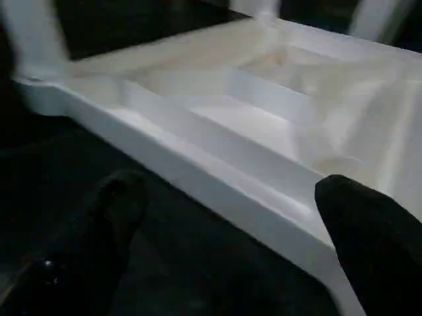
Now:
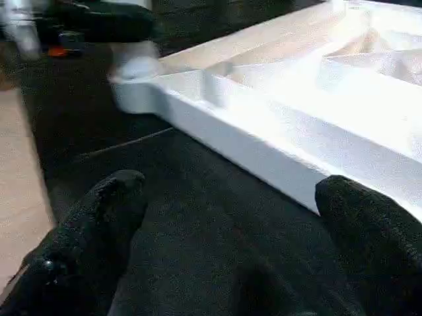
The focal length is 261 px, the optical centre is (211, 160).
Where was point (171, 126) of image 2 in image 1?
[84, 130]
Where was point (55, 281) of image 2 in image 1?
on the gripper
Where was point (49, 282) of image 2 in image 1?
on the gripper
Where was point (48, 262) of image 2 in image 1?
on the gripper
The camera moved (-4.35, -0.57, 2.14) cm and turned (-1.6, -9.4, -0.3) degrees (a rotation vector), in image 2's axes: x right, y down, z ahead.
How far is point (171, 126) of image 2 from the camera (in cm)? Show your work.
Same point in image 1: (84, 130)
Lens distortion: small
Corrected for the turn = (84, 130) rotated by (1.6, 9.4, 0.3) degrees = (133, 124)
Disparity in x = 133 - 171 = -38 px
Pixels from centre = 133 - 211 = -78 px
Depth = (focal length * move right - pixels from centre * move ahead) / disparity = (261 * (-4.35) - (-78) * 2.14) / (-38) = (-1135.35 - (-166.92)) / (-38) = -968.43 / (-38) = 25.5 cm
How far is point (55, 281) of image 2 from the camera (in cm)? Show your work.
Same point in image 1: it moves with the camera, so can't triangulate
Depth ~ 6.3 cm
